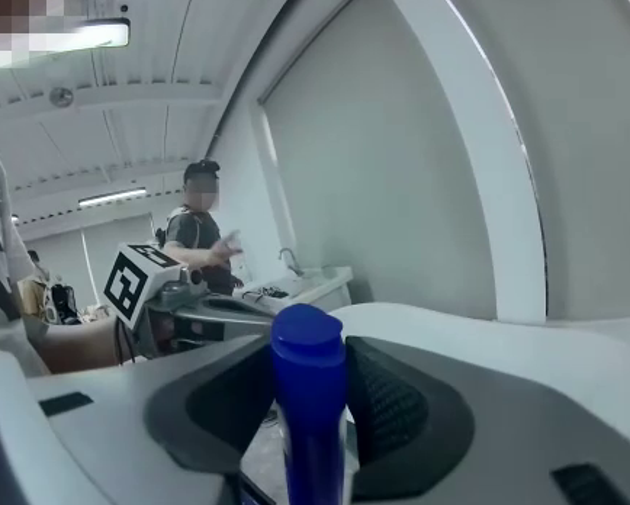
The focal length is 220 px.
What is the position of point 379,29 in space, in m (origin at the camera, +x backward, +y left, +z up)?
(-0.875, -0.390, 1.290)

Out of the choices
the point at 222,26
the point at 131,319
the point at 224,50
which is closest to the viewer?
the point at 131,319

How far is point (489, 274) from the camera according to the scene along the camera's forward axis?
2.961 ft

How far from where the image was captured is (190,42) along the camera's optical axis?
1196mm

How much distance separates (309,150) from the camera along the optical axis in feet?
5.281

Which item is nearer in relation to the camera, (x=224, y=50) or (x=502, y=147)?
(x=502, y=147)

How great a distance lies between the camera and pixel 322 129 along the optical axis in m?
1.446

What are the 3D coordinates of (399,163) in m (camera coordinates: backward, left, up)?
(-1.098, -0.471, 0.482)

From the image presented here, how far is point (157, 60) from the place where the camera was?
122.5 cm

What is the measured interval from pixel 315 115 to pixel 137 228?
164.94 inches

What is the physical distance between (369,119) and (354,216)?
633 millimetres

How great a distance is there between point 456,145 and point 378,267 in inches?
33.57

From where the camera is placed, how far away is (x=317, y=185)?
165.1cm

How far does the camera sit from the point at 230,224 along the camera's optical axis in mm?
2935

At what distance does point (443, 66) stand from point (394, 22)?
21.78 inches

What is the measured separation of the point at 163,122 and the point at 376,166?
2.701m

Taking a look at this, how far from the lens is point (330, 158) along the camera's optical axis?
147.2 cm

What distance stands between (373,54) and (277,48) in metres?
0.906

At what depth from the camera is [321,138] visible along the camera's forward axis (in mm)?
1482

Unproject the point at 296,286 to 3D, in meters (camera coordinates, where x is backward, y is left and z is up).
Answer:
(-1.453, 0.119, -0.227)

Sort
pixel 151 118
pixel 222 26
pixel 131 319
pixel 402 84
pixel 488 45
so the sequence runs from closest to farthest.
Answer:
pixel 131 319 → pixel 488 45 → pixel 402 84 → pixel 222 26 → pixel 151 118

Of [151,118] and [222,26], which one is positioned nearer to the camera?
[222,26]

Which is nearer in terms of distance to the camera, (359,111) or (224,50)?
(359,111)
